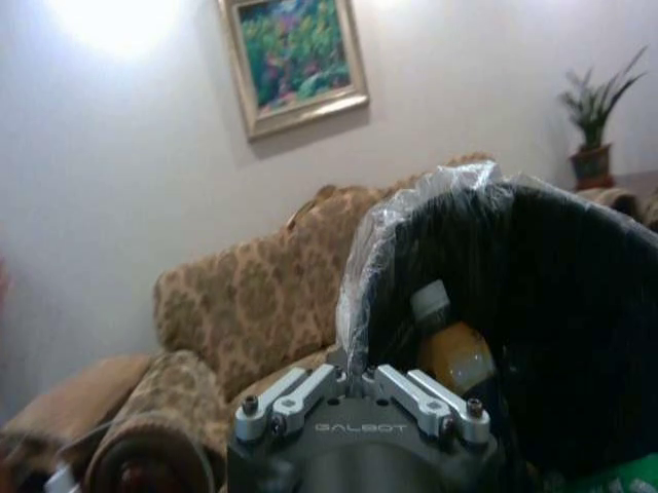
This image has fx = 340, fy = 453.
Query: For this image, is the camera closer to the surface at (302, 20) or not, when compared with the surface at (292, 315)? Yes or no?
Result: No
Query: Could you estimate how far the surface at (194, 294) is from the camera in cm?
Result: 162
Query: How far away does the surface at (616, 241) sit from the point where this was shot in cm?
Result: 25
Query: distance camera the surface at (544, 201)
[cm]
Result: 28
Query: Is the surface at (555, 50) or is the surface at (5, 332) the farther one from the camera?
Result: surface at (555, 50)
Query: How far is the surface at (544, 201) located from the surface at (292, 315) in cm?
Result: 151
Query: What is the distance between the surface at (302, 20) and the surface at (616, 241), measured point to point in cm?
Result: 213
